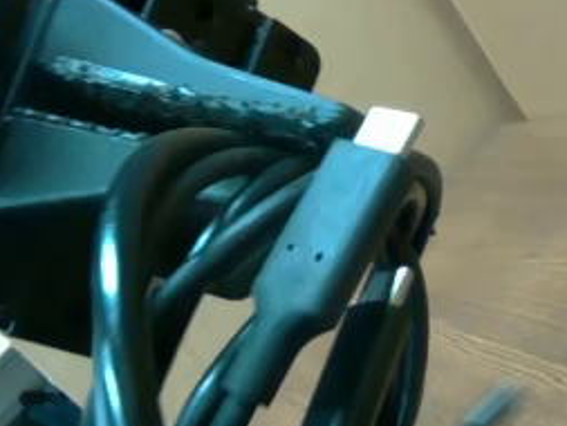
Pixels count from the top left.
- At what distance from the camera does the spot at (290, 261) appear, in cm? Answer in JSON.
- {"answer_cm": 10.0}
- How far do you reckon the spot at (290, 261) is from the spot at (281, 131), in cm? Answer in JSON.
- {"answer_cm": 2.8}
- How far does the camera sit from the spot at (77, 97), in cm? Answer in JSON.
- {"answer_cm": 15.2}
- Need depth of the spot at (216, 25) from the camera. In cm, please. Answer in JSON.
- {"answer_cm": 19.5}
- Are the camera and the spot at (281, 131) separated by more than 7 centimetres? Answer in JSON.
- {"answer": true}
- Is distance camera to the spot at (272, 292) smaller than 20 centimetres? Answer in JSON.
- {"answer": true}
